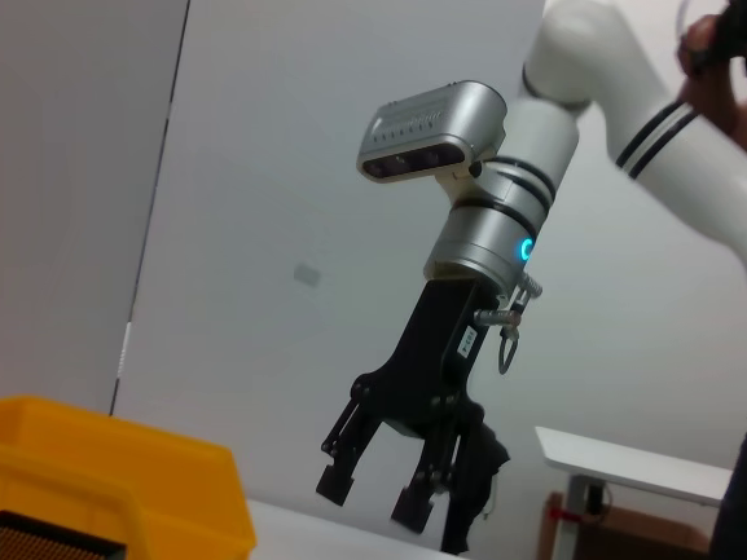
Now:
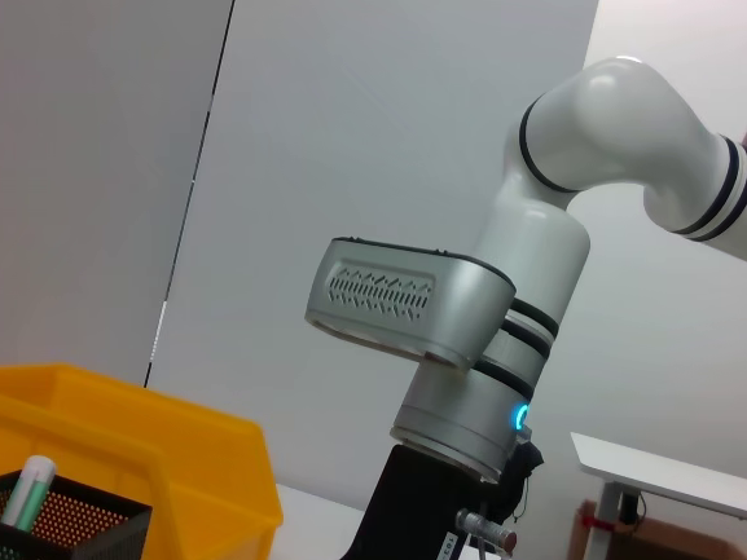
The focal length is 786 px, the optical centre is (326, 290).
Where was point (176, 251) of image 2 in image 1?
[139, 273]
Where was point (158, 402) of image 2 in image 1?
[126, 431]
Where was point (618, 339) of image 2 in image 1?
[578, 333]
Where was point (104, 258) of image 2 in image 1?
[66, 285]
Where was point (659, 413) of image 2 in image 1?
[620, 403]
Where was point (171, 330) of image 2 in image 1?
[137, 352]
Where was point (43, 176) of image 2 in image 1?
[2, 209]
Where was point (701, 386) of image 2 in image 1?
[659, 375]
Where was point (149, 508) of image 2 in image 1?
[124, 546]
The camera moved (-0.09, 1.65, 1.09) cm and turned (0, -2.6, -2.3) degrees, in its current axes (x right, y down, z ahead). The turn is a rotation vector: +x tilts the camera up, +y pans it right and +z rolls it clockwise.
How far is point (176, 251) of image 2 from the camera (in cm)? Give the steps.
In image 1: (139, 273)
Lens distortion: small
With the camera's turn undone = (139, 273) rotated by (0, 2.6, 2.3) degrees = (177, 266)
Parallax in y = 266 - 251 = 15 px
Pixels from centre = 266 - 290 = -24 px
Depth = (focal length × move down - pixels from centre × move ahead) / parallax = (786 × 1.65 - (-24) × 1.09) / 15 = (1296.9 - (-26.16)) / 15 = 1323.06 / 15 = 88.2 cm
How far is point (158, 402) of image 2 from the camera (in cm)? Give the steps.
In image 1: (126, 431)
Lens distortion: small
With the camera's turn undone = (126, 431) rotated by (0, 2.6, 2.3) degrees = (158, 422)
Parallax in y = 422 - 402 = 20 px
Pixels from centre = 422 - 290 = 132 px
Depth = (focal length × move down - pixels from centre × move ahead) / parallax = (786 × 1.65 - 132 × 1.09) / 20 = (1296.9 - 143.88) / 20 = 1153.02 / 20 = 57.7 cm
